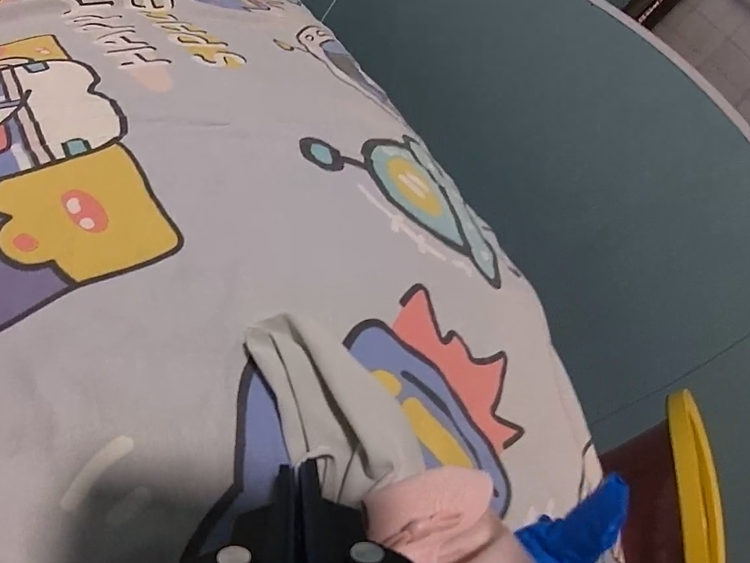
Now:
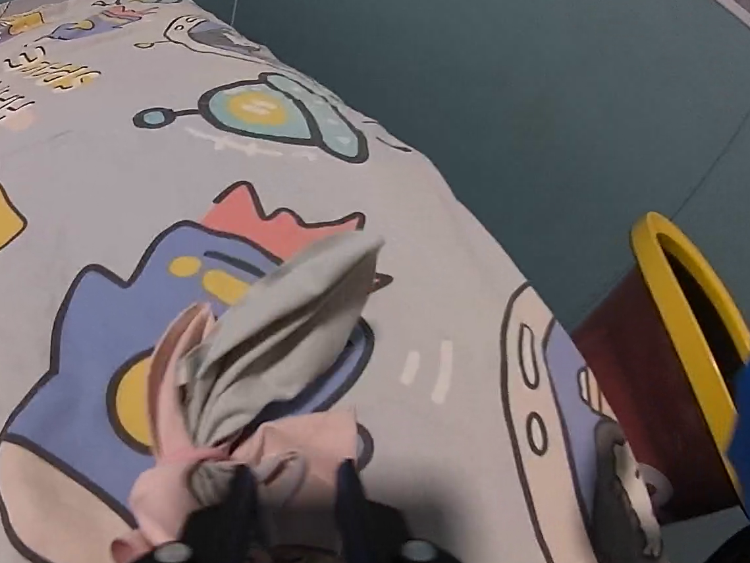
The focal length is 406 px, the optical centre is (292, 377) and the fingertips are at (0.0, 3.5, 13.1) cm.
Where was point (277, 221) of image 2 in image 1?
[452, 348]
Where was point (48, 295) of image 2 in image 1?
[222, 372]
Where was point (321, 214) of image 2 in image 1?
[481, 348]
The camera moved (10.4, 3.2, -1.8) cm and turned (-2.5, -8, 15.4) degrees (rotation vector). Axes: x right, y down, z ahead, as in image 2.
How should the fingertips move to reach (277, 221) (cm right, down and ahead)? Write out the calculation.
Same point in image 1: (452, 348)
Lens distortion: small
Without the rotation = (452, 348) rotated by (2.5, 8, -15.4) degrees = (505, 275)
Shift in x = 505 − 277 = 228 px
Pixels from centre = 505 − 292 = 213 px
Depth = (focal length × move right − pixels from centre × move ahead) ÷ shift = (406 × 10.4 − 213 × (-1.8)) ÷ 228 = (4222.4 − (-383.4)) ÷ 228 = 4605.8 ÷ 228 = 20.2 cm
Right of the camera ≈ -0.8 cm
Down from the camera ≈ -8.2 cm
Offset = (right, down, depth) − fingertips = (-0.8, -8.2, 20.2) − (0.0, 3.5, 13.1) = (-0.8, -11.7, 7.1) cm
Between the fingers? no
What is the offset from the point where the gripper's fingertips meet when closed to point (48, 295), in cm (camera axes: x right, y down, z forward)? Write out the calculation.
Same point in image 1: (222, 372)
Lens distortion: too large to triangulate
Estimated depth ≈ 15.3 cm
Right of the camera ≈ -10.8 cm
Down from the camera ≈ -3.6 cm
Offset = (right, down, depth) − fingertips = (-10.8, -3.6, 15.3) − (0.0, 3.5, 13.1) = (-10.8, -7.1, 2.2) cm
Between the fingers? no
